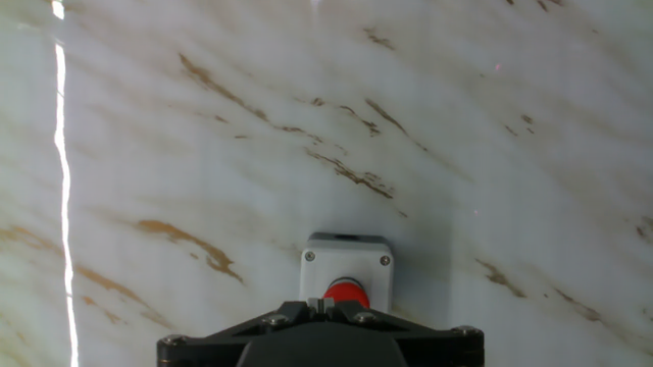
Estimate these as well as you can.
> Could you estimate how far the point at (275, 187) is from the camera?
40.9 cm
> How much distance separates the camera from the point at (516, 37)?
39.2 cm
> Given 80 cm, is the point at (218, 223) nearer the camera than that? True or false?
True
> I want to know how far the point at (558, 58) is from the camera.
39.1 cm
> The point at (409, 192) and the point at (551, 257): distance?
13.4 cm
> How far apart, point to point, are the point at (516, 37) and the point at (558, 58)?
4.0 cm
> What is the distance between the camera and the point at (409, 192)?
40.4 cm
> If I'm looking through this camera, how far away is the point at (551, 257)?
40.1 cm
